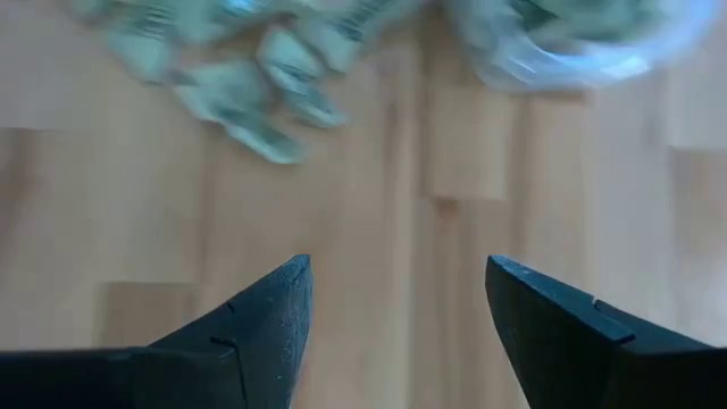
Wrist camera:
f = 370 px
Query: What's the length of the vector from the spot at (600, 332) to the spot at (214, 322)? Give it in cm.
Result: 6.7 centimeters
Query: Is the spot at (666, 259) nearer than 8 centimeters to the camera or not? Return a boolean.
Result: false
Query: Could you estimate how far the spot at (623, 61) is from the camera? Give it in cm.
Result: 18.7 centimeters
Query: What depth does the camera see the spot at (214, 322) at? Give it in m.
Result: 0.066 meters
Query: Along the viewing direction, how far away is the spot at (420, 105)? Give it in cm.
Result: 17.4 centimeters
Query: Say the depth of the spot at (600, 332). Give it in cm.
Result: 6.2 centimeters
